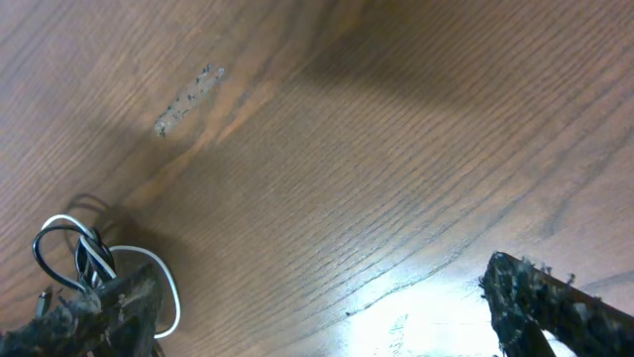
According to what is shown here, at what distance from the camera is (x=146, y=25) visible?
0.268m

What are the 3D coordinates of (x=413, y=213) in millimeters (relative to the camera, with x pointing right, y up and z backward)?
(66, -24, -213)

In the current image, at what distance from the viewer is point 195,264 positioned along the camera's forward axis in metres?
0.269

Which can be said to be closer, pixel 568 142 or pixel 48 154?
pixel 568 142

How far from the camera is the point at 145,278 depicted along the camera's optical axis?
89mm

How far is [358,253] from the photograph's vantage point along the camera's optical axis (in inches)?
8.91

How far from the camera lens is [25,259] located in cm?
33.5

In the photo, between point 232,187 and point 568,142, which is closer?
point 568,142

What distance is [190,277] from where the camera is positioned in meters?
0.272

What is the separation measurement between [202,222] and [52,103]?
0.654 feet

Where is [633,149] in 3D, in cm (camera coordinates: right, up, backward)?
(17.6, 1.5, -17.6)

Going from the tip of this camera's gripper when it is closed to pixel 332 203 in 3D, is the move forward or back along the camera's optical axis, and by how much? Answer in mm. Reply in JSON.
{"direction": "forward", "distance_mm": 135}

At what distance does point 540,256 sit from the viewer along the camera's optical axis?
19.2cm

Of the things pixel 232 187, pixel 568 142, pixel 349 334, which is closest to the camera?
pixel 568 142

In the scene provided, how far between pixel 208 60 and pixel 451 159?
19.4 centimetres

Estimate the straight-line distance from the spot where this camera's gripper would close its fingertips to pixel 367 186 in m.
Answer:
0.135

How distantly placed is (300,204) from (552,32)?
7.38 inches

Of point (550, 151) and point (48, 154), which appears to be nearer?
point (550, 151)

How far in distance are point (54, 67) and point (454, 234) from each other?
0.378 meters

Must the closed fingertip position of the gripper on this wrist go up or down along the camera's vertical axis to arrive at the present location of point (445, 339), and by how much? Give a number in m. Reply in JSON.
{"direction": "down", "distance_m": 0.073}

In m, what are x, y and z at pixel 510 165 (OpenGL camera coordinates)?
(0.119, 0.007, -0.194)

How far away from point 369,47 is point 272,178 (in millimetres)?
114

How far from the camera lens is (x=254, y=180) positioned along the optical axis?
0.247 meters

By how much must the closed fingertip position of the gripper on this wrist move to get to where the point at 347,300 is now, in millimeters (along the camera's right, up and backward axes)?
(24, -54, -137)

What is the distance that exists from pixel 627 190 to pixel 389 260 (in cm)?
13.9

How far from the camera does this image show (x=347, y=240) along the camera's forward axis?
228mm

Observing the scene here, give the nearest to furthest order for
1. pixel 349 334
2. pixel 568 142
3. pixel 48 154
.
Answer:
pixel 568 142 → pixel 349 334 → pixel 48 154
